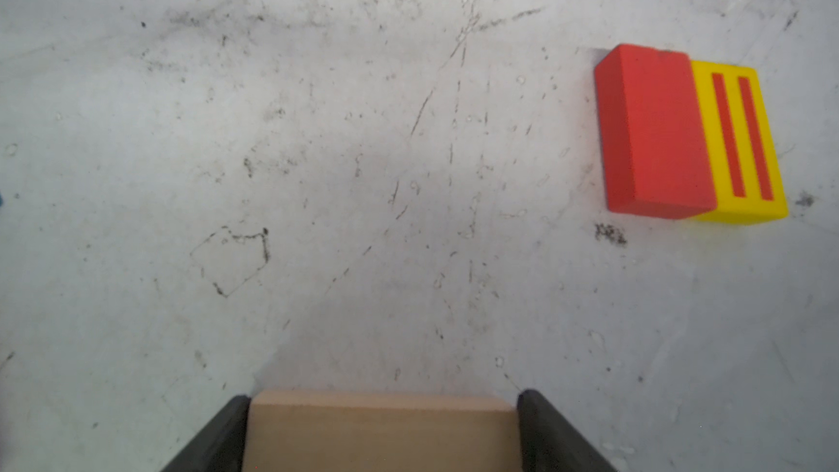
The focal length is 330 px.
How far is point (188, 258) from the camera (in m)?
0.11
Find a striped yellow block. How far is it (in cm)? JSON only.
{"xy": [741, 149], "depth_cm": 12.0}
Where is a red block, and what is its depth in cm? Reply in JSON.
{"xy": [654, 147], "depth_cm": 11.6}
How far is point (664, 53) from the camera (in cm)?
12.6
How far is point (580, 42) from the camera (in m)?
0.14
